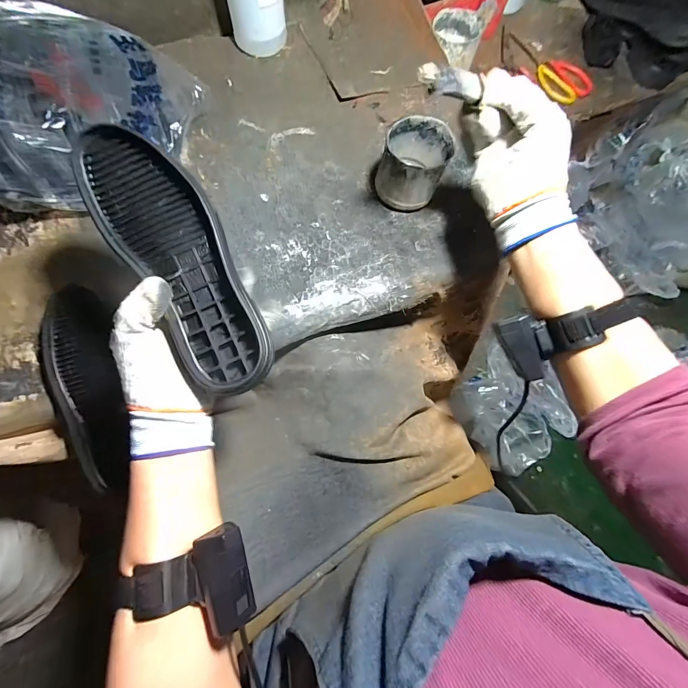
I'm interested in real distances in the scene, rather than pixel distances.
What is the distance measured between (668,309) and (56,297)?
1.573 m

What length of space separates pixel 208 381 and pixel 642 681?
31.9 cm

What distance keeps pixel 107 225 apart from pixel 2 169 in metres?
0.246

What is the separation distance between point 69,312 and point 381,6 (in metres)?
0.701

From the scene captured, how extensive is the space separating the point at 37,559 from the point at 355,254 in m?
0.898

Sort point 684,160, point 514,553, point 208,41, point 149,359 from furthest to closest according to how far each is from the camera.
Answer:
point 684,160 → point 208,41 → point 149,359 → point 514,553

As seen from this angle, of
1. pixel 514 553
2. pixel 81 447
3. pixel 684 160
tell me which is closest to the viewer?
pixel 514 553

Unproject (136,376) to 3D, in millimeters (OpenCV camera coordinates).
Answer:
(-180, 28, 288)

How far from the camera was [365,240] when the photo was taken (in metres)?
0.505

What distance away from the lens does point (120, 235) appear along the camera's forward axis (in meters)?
0.315

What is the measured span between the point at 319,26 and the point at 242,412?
71.2 centimetres

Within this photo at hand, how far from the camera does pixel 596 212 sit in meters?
1.175

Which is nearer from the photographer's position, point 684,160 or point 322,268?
point 322,268

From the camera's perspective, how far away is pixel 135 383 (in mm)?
291

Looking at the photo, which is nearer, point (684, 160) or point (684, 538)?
point (684, 538)

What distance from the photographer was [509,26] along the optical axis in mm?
709

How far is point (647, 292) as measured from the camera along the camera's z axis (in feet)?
3.683

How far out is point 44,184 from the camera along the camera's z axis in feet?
1.392

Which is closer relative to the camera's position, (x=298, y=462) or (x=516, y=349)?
(x=516, y=349)

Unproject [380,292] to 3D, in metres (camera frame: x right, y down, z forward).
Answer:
(0.051, -0.072, 0.483)

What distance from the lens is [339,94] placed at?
573mm

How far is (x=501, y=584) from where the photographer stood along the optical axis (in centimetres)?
22.6

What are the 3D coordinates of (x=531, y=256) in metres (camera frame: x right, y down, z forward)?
(0.188, -0.088, 0.347)
